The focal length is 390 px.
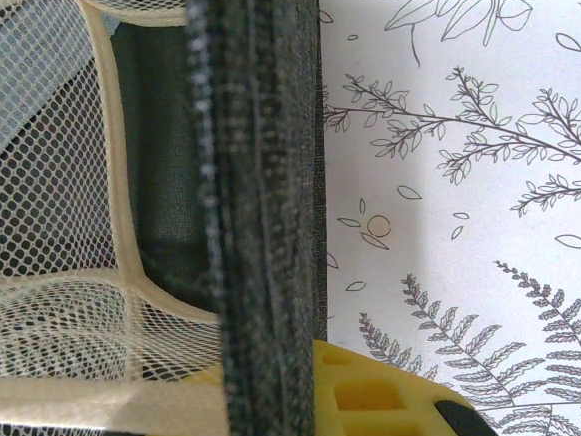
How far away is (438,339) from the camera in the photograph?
0.13 meters

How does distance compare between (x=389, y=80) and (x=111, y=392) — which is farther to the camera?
(x=389, y=80)

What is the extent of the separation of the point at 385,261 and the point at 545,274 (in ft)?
0.16

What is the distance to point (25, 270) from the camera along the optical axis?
13.3cm

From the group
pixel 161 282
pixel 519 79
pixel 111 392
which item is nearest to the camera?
pixel 111 392

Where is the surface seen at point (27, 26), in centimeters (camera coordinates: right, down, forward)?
(-8.6, -6.3, 12.5)

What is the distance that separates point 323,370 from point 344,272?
0.06 meters

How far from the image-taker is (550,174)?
11.9cm

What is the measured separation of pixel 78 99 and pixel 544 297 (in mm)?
167

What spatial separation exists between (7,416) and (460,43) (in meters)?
0.14

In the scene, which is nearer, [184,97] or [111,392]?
[111,392]

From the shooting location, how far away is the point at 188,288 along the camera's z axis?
13.4 cm

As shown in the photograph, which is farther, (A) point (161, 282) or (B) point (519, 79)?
(A) point (161, 282)

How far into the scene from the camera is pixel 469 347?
129mm

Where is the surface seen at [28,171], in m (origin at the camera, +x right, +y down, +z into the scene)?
(-0.090, -0.016, 0.133)

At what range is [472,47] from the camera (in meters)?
0.12

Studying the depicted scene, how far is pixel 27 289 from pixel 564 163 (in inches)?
6.91

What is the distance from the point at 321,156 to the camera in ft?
0.42

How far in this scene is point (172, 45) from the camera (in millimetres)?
124

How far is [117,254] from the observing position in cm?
13.6

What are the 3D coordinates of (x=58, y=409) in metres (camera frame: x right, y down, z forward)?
(-0.037, 0.030, 0.062)

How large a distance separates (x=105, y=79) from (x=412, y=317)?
0.13 m

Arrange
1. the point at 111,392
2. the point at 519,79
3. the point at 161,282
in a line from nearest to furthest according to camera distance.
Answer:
the point at 111,392, the point at 519,79, the point at 161,282
